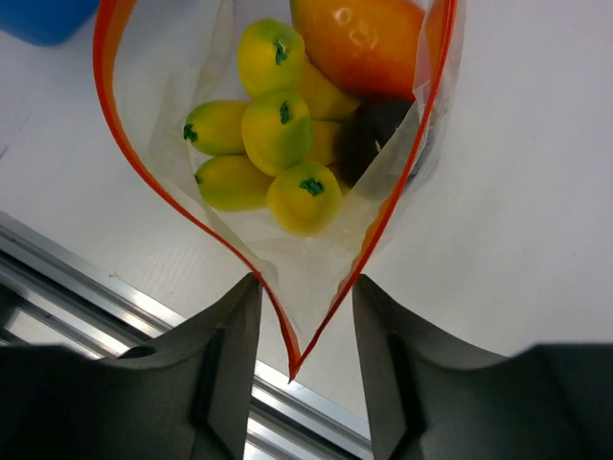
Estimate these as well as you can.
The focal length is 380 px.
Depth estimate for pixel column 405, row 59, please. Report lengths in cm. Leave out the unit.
22.0

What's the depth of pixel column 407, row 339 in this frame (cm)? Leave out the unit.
8.3

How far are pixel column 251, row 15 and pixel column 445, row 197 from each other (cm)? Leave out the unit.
23.2

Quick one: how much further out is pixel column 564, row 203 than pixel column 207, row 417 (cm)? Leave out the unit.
25.1

